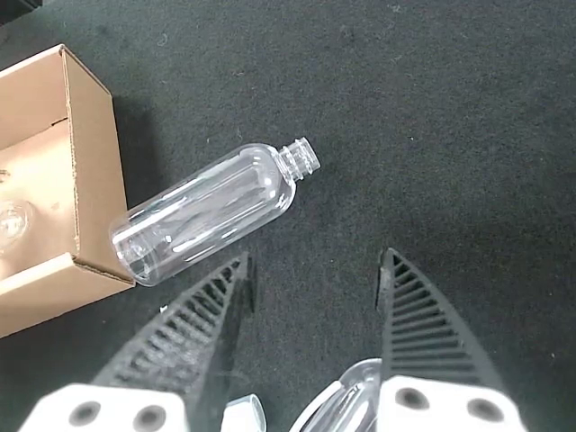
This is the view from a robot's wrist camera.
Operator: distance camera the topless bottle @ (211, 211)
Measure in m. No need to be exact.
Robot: Approximately 0.20 m.
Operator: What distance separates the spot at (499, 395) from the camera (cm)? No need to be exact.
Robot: Approximately 7 cm.
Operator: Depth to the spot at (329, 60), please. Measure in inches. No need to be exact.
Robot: Approximately 10 in.
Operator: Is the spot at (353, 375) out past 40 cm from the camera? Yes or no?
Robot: No.
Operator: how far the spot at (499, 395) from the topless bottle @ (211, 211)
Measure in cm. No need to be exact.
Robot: Approximately 15 cm.
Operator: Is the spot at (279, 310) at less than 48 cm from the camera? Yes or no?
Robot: Yes.
